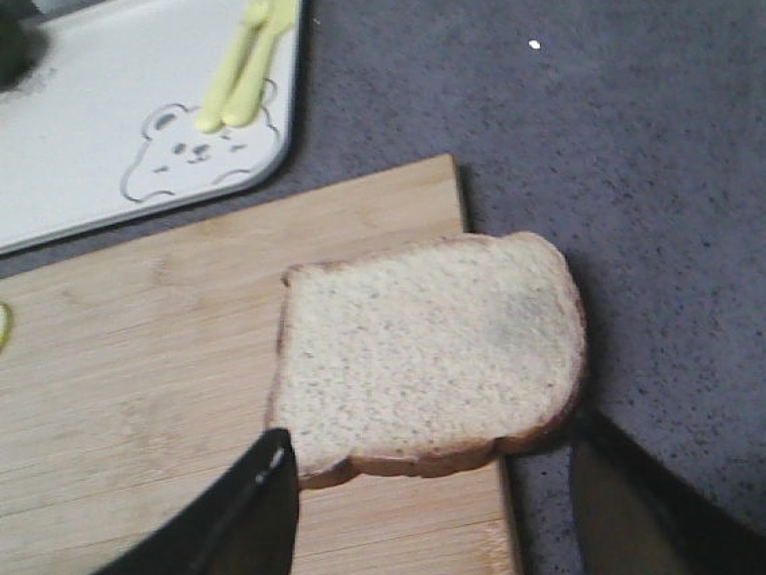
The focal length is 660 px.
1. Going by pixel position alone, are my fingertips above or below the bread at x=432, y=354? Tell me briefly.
In the photo, the fingertips are below the bread at x=432, y=354.
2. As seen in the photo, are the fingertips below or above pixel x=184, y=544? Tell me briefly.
The fingertips appear above pixel x=184, y=544 in the photo.
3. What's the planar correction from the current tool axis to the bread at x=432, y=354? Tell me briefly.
The gripper should go 2 mm left and 54 mm down.
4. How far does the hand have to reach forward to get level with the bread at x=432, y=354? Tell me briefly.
Around 155 mm forward.
